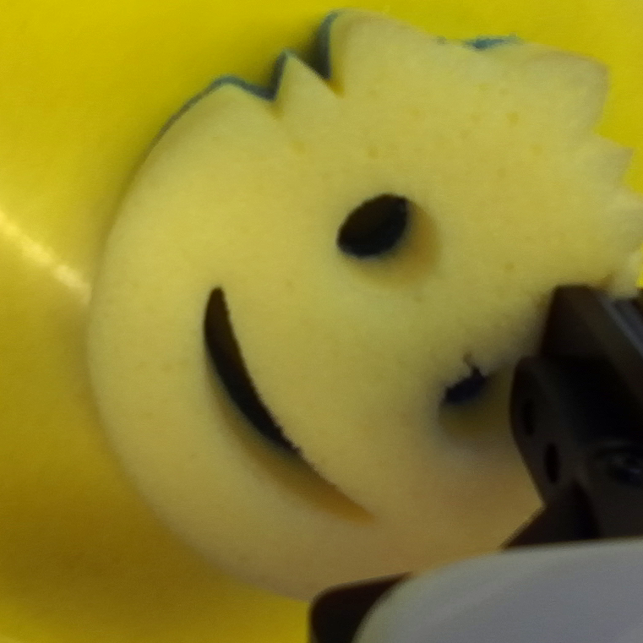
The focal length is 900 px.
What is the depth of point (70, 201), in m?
0.180
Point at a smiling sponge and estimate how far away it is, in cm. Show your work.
Location: (368, 208)
Edge pixels: (232, 573), (467, 42)
Size in the image = √((467 - 232)² + (573 - 42)²) = 581 px
Physical size ≈ 10.5 cm
Distance = focal length · physical size / size in the image = 900 · 10.5 / 581 = 16.3 cm
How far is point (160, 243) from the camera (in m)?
0.158
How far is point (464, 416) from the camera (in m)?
0.165
